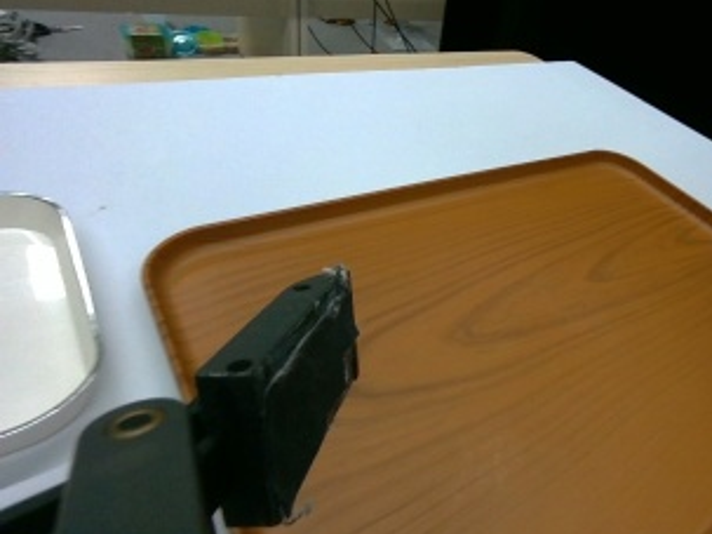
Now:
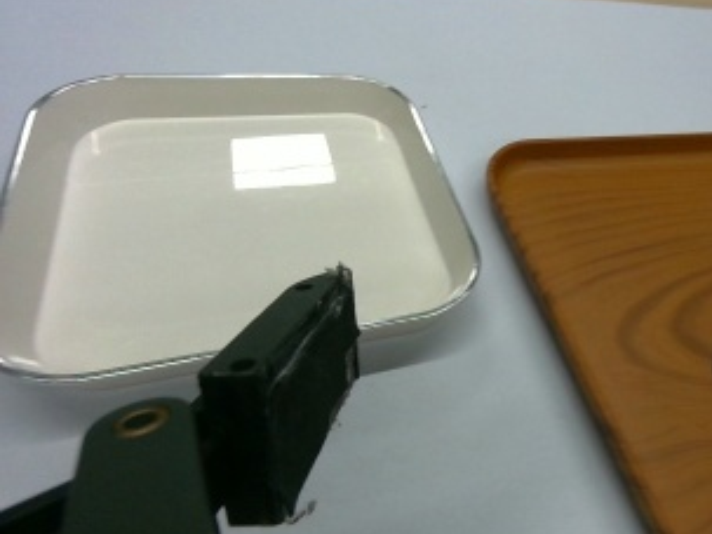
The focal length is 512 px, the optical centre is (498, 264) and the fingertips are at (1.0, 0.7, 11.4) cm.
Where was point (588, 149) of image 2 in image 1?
[269, 223]
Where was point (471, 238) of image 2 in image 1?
[96, 338]
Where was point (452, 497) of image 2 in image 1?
out of view
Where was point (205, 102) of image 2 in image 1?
out of view
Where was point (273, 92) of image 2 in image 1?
out of view
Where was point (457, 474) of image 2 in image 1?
out of view
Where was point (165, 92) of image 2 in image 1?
out of view
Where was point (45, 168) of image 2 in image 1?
out of view
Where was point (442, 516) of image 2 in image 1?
out of view
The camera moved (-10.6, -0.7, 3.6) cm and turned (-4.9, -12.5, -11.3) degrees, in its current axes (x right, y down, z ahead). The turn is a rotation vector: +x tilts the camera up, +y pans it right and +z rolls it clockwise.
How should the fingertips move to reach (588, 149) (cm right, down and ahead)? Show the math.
Same point in image 1: (269, 223)
Lens distortion: small
Without the rotation = (269, 223) rotated by (4.9, 12.5, 11.3) degrees = (406, 152)
Parallax in x = 406 - 588 = -182 px
Pixels from centre = 406 - 498 = -92 px
Depth = (focal length * move right - pixels from centre * move ahead) / parallax = (512 * (-10.6) - (-92) * 3.6) / (-182) = (-5427.2 - (-331.2)) / (-182) = -5096 / (-182) = 28.0 cm
Right of the camera = (x - centre x) * depth / focal length = (588 - 498) * 28.0 / 512 = 4.9 cm
Down from the camera = (y - centre y) * depth / focal length = (149 - 264) * 28.0 / 512 = -6.3 cm
Offset = (right, down, depth) - fingertips = (4.9, -6.3, 28.0) - (1.0, 0.7, 11.4) = (3.9, -7.0, 16.6) cm
Would closing now pinch that exact spot? no
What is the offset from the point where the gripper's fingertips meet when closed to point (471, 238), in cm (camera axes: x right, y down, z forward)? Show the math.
Same point in image 1: (96, 338)
Lens distortion: small
Without the rotation = (96, 338) rotated by (4.9, 12.5, 11.3) degrees = (251, 228)
Parallax in x = 251 - 471 = -220 px
Pixels from centre = 251 - 498 = -247 px
Depth = (focal length * move right - pixels from centre * move ahead) / parallax = (512 * (-10.6) - (-247) * 3.6) / (-220) = (-5427.2 - (-889.2)) / (-220) = -4538 / (-220) = 20.6 cm
Right of the camera = (x - centre x) * depth / focal length = (471 - 498) * 20.6 / 512 = -1.1 cm
Down from the camera = (y - centre y) * depth / focal length = (238 - 264) * 20.6 / 512 = -1.0 cm
Offset = (right, down, depth) - fingertips = (-1.1, -1.0, 20.6) - (1.0, 0.7, 11.4) = (-2.1, -1.7, 9.2) cm
Would closing now pinch that exact spot? no
